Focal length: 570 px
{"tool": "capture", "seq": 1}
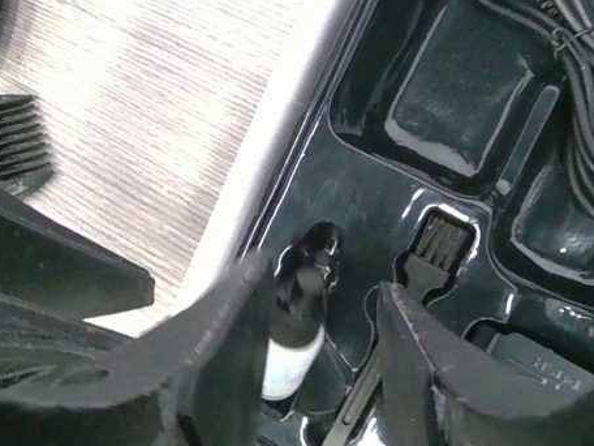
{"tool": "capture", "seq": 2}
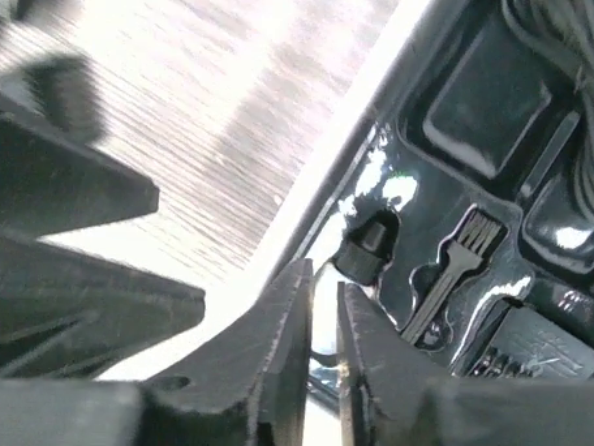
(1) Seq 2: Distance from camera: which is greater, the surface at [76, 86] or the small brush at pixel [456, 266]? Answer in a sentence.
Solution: It would be the surface at [76, 86].
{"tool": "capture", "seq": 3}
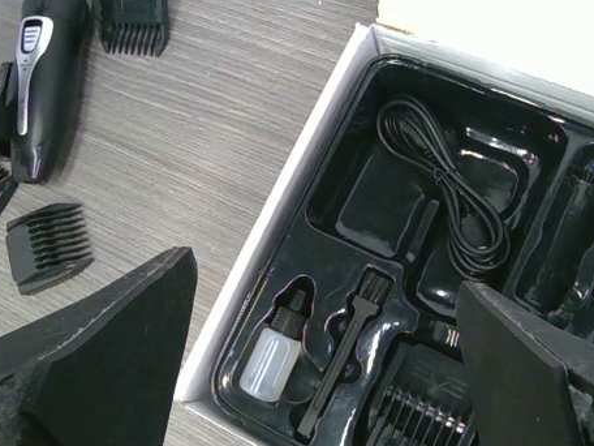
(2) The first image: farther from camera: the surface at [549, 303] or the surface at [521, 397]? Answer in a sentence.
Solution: It would be the surface at [549, 303].
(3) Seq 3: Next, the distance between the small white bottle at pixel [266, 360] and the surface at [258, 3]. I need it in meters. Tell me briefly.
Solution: Roughly 0.235 m in a straight line.
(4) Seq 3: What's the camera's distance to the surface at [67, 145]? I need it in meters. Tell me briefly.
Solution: About 0.386 m from the camera.
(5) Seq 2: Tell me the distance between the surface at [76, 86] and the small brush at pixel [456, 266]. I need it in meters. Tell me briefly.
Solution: Best guess: 0.208 m.
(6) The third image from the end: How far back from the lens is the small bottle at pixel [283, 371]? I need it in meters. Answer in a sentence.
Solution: That's 0.169 m.
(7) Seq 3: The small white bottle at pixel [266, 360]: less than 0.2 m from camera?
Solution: no
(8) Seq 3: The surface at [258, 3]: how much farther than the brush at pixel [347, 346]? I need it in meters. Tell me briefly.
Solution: Close to 0.115 m.
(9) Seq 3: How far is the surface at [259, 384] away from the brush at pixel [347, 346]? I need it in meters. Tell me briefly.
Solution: Looks like 0.045 m.
